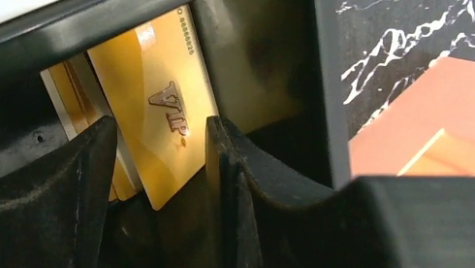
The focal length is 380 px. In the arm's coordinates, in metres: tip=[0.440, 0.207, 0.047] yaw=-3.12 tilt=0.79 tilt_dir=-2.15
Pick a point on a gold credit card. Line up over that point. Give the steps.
Gold credit card: pixel (161, 84)
Going straight down, the gripper lands at: (144, 111)
Offset right in the image ≈ 0.009 m
Offset up in the image ≈ 0.010 m
Image right, in the arm's axes = (cos(yaw), sin(yaw)) = (cos(-3.12), sin(-3.12)) = (-1.000, -0.022)
Image up, in the arm's axes = (-sin(yaw), cos(yaw)) = (0.022, -1.000)
Move = offset right * image right + offset up * image up = 0.009 * (-1.000, -0.022) + 0.010 * (0.022, -1.000) = (-0.009, -0.010) m
New position = tip + move = (0.440, 0.207) + (-0.009, -0.010) = (0.431, 0.197) m
Length of the move = sqrt((-0.009)^2 + (-0.010)^2) = 0.013 m
Lined up already (within 0.02 m)? 0.013 < 0.02, so yes
